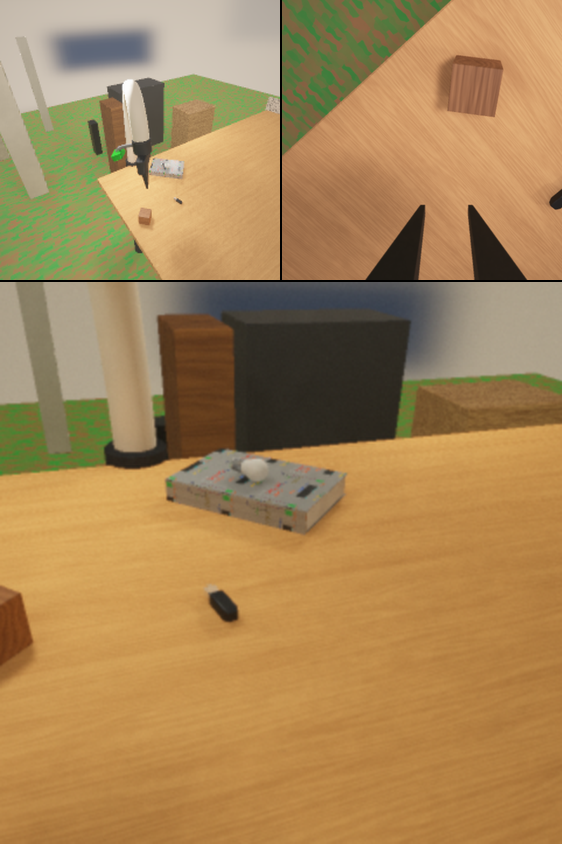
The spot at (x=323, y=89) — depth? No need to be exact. ~1.43m
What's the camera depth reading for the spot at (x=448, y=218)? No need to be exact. ~0.44m
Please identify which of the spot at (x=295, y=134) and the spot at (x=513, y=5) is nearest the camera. The spot at (x=513, y=5)
